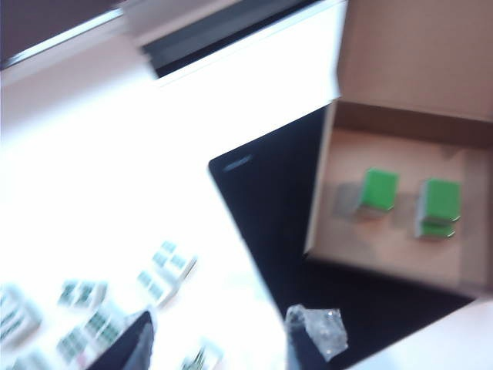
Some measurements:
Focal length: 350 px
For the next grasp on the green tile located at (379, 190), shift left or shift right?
Right, as far as I can tell.
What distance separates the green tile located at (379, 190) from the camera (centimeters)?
Roughly 37 cm from the viewpoint.
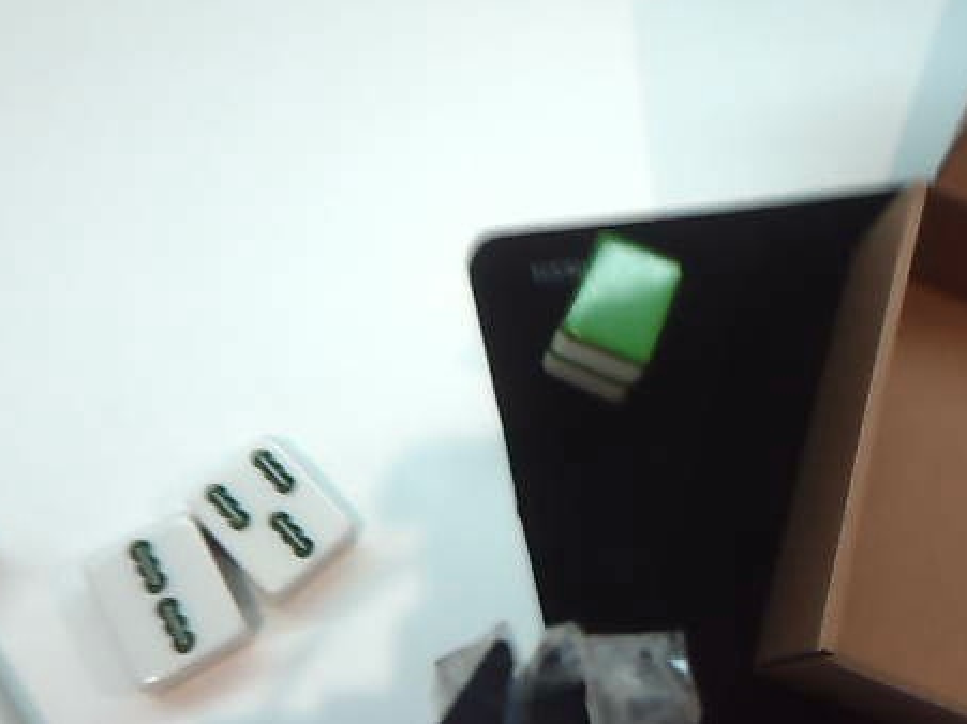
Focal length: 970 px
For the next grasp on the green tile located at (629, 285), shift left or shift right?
Right, as far as I can tell.
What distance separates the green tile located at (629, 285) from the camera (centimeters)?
Roughly 34 cm from the viewpoint.
